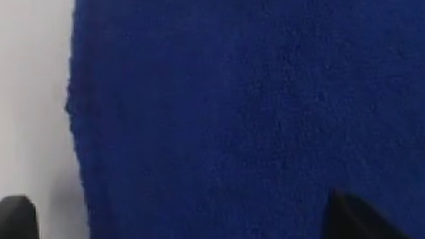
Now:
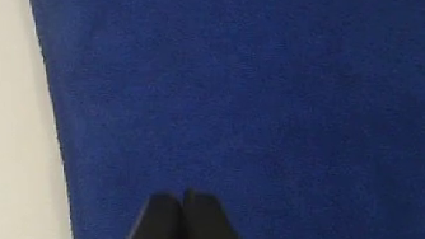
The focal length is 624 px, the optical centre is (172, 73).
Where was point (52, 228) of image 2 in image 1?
out of view
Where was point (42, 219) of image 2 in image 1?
out of view
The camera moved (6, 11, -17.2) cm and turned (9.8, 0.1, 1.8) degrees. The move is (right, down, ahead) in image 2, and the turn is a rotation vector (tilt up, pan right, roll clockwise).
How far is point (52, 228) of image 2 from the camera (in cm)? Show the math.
Same point in image 1: out of view, so can't triangulate
Estimated depth ≈ 27.8 cm
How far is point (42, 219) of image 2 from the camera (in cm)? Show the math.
Same point in image 1: out of view, so can't triangulate
Estimated depth ≈ 27.9 cm
